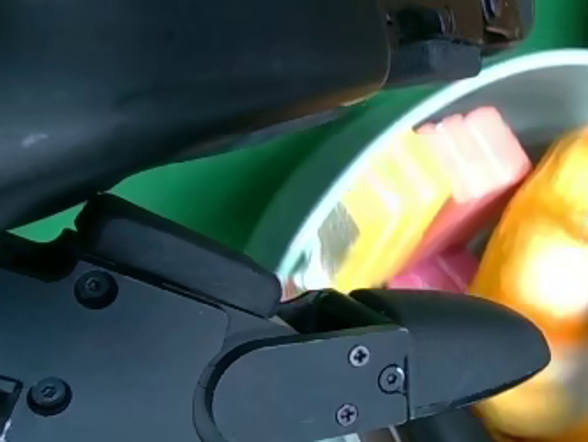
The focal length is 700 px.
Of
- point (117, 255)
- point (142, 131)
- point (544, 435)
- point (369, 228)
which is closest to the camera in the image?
point (142, 131)

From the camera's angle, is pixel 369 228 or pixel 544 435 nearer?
pixel 369 228

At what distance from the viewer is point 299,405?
0.101 metres

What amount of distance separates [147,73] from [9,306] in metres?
0.035

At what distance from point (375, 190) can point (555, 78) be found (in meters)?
0.065

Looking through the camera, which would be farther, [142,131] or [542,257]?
[542,257]

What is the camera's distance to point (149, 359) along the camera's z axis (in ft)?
0.302

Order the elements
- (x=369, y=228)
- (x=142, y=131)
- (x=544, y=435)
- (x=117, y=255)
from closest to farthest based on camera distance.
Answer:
1. (x=142, y=131)
2. (x=117, y=255)
3. (x=369, y=228)
4. (x=544, y=435)

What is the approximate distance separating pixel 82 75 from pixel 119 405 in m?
0.046

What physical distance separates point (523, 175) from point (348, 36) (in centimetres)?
16.6

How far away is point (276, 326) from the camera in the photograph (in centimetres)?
10.1

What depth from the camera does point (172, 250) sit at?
9.8 centimetres

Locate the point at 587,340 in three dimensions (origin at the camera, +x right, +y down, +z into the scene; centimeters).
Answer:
(10.4, 4.2, 23.2)

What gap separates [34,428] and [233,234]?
172 mm

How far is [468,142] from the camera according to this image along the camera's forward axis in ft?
0.713

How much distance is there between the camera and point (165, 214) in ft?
0.815

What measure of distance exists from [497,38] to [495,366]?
65 mm

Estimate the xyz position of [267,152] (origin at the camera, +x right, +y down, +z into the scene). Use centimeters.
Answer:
(-0.9, -2.4, 25.6)

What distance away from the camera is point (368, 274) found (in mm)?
220

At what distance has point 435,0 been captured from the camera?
0.118 meters

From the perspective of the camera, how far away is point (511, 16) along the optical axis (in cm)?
14.2

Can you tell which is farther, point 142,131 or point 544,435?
point 544,435

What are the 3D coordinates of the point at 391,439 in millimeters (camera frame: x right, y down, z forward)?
(34, 77, 239)
